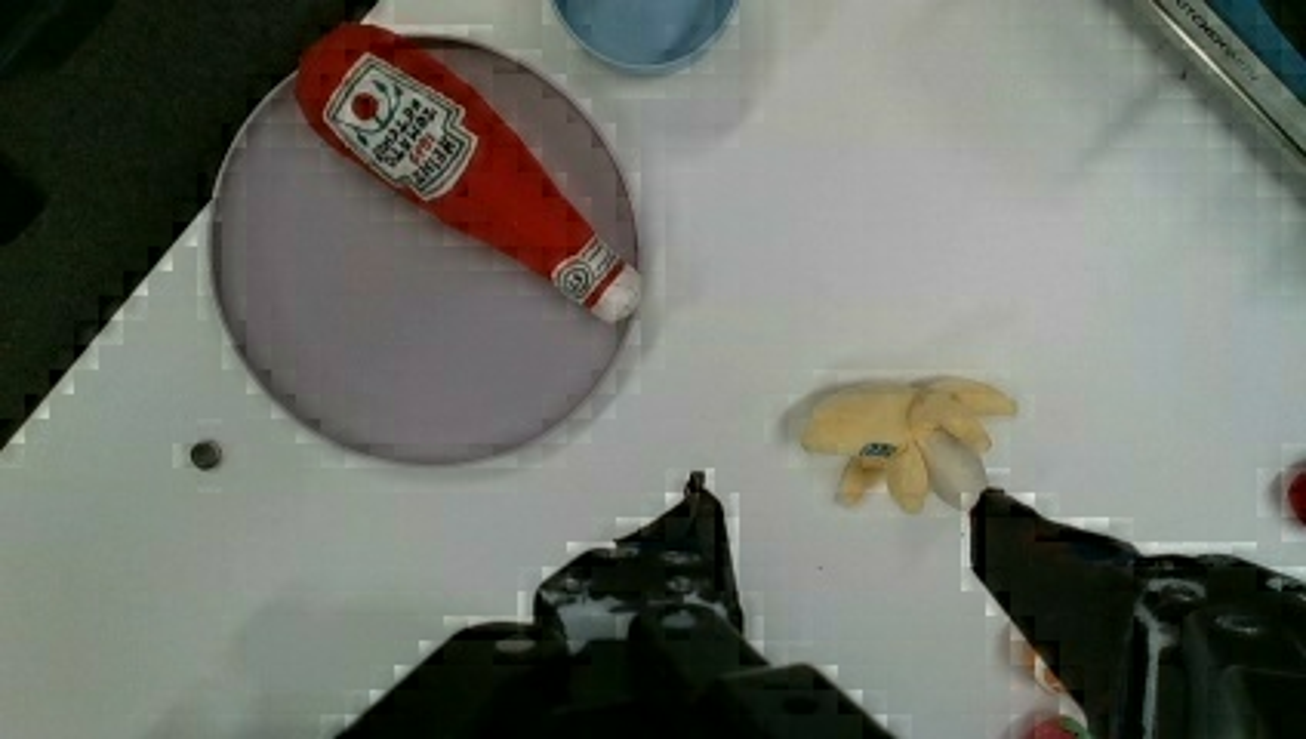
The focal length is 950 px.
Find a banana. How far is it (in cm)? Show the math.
Location: (900, 432)
Endpoints: (806, 450), (991, 441)
Apparent span = sqrt((991 - 806)^2 + (450 - 441)^2) = 185 px
Real span ≈ 11.4 cm
Distance from the camera = focal length * real span / apparent span = 950 * 11.4 / 185 = 58.5 cm
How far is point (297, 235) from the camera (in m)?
0.57
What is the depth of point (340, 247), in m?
0.57
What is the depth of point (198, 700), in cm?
57.7
